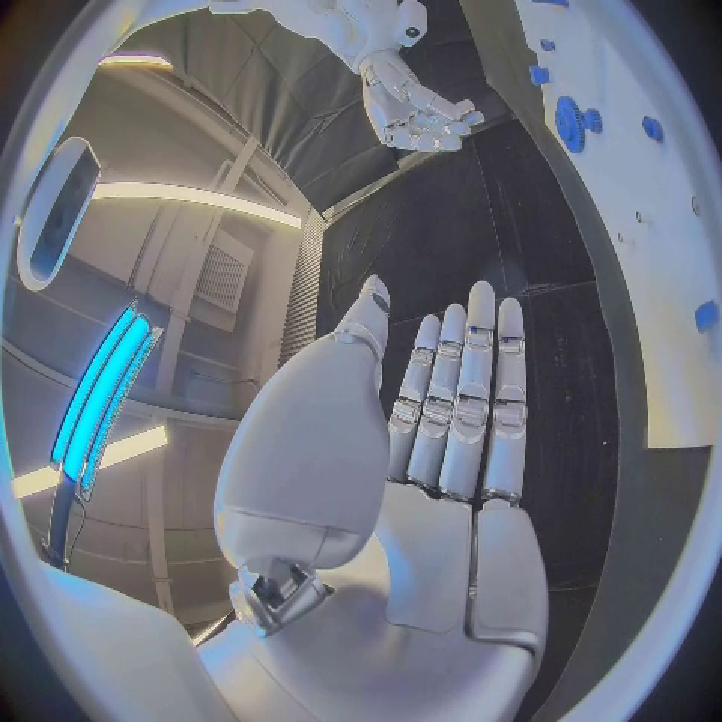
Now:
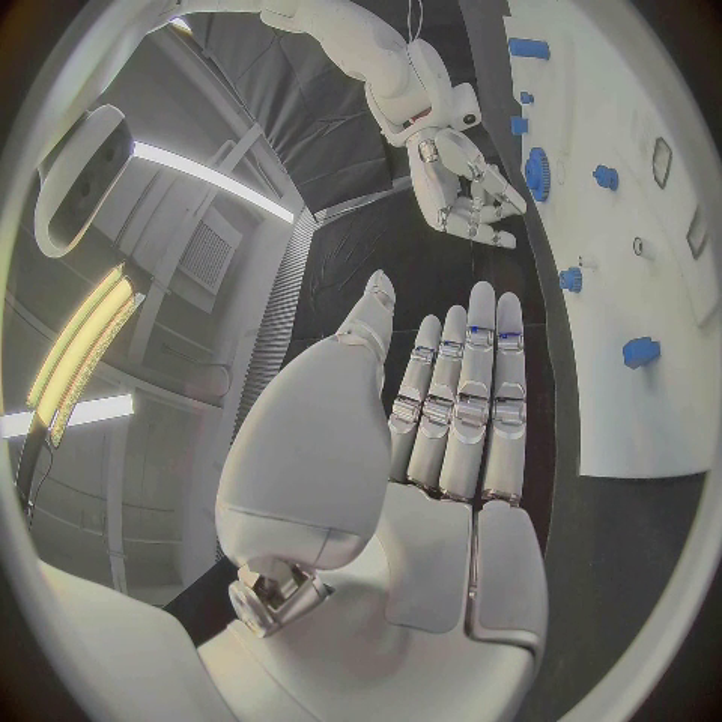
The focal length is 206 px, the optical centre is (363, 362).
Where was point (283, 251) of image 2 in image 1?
[296, 258]
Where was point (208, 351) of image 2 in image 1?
[234, 369]
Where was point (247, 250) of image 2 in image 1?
[260, 263]
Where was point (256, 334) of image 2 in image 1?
[280, 344]
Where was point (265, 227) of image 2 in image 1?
[275, 238]
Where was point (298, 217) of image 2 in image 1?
[306, 220]
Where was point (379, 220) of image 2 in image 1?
[390, 205]
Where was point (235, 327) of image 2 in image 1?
[258, 341]
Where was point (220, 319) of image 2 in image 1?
[242, 336]
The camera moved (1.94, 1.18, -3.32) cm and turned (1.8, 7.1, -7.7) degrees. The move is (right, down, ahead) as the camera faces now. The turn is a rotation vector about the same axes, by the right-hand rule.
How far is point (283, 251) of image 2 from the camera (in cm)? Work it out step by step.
Match in image 1: (296, 258)
Lens distortion: too large to triangulate
Estimated depth ≈ 175.2 cm
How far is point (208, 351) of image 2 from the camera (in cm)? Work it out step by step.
Match in image 1: (234, 369)
Lens distortion: too large to triangulate
Estimated depth ≈ 172.5 cm
